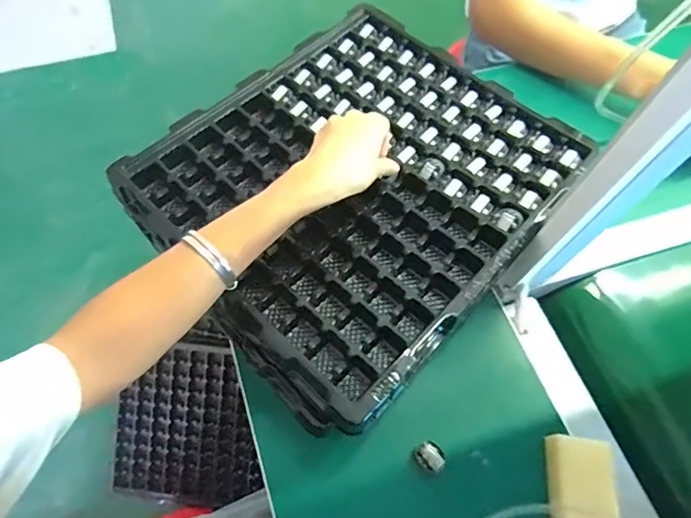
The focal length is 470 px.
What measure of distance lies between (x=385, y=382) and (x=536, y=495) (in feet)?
0.632

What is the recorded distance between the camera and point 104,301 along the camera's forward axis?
34.0 centimetres

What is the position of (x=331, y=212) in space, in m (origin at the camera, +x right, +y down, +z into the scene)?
(-0.014, -0.048, 0.481)

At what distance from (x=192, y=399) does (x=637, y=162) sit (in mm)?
477

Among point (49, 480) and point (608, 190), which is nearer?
point (608, 190)

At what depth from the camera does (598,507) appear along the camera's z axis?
412 millimetres

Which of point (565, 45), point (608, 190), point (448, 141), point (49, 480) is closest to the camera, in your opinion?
point (608, 190)

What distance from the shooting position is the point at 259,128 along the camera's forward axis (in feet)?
1.724

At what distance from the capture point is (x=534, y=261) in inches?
18.68

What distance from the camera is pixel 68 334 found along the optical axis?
32.0 centimetres

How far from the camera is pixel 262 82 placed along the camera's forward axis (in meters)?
0.544

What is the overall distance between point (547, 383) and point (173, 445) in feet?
1.395

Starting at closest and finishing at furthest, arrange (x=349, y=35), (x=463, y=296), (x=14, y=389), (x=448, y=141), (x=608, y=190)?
1. (x=14, y=389)
2. (x=608, y=190)
3. (x=463, y=296)
4. (x=448, y=141)
5. (x=349, y=35)

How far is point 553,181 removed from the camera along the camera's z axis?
499 mm

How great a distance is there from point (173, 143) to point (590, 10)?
778 mm

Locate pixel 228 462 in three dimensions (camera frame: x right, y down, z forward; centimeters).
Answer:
(-13.6, 23.7, 53.5)

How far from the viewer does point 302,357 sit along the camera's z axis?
15.54 inches

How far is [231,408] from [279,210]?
27.2 centimetres

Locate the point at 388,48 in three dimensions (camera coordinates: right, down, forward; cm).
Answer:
(5.4, -26.6, 59.3)

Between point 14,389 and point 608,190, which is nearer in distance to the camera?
point 14,389

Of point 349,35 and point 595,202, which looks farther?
point 349,35

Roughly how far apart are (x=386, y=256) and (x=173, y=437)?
32.1cm

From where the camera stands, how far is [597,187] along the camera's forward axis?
0.372 metres
